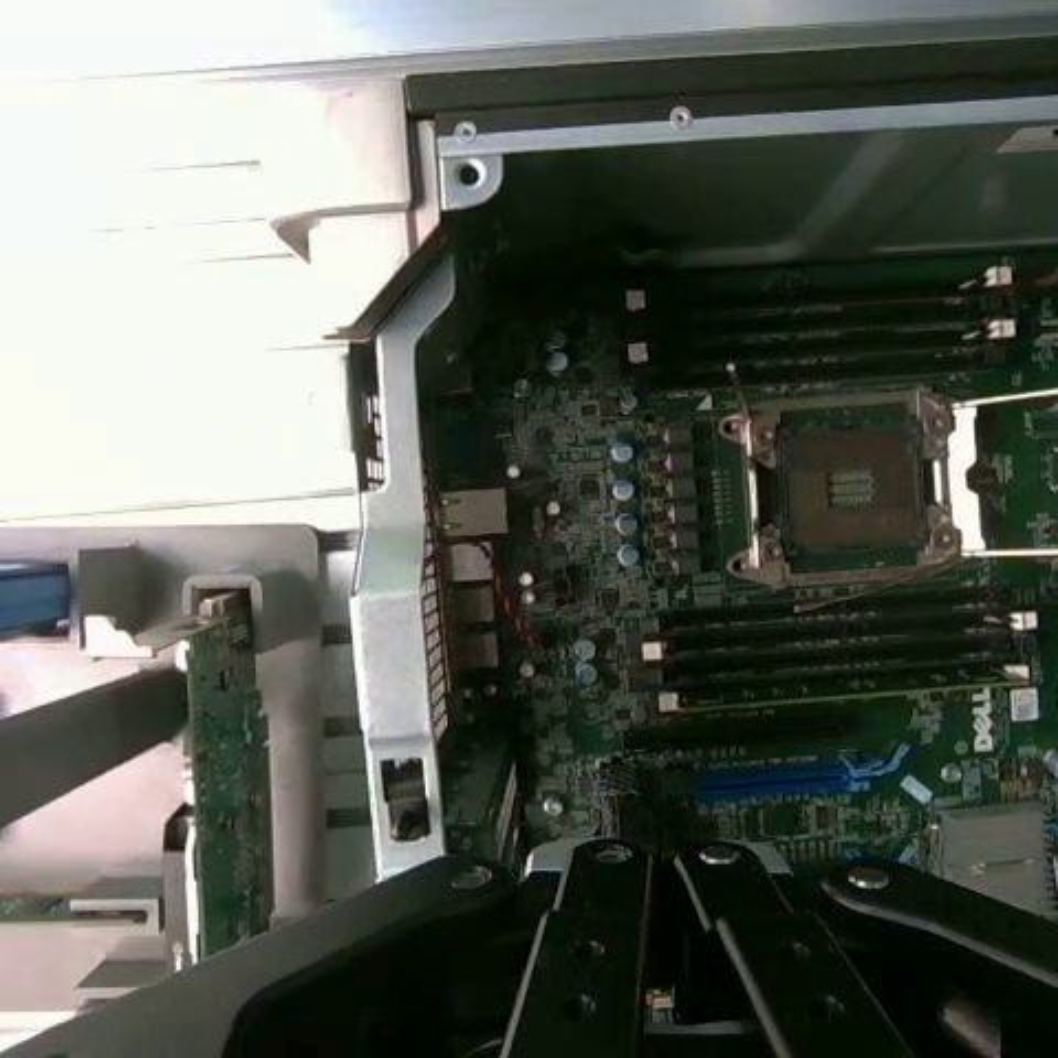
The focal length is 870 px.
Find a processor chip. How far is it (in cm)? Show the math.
Location: (851, 479)
Edge pixels: (785, 491), (919, 483)
Size in the image = √((919 - 785)² + (491 - 483)²) = 134 px
Physical size ≈ 5.5 cm
Distance from the camera = focal length × physical size / size in the image = 870 × 5.5 / 134 = 35.7 cm
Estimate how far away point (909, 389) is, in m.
0.350
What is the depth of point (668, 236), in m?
0.316
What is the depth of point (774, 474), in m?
0.349
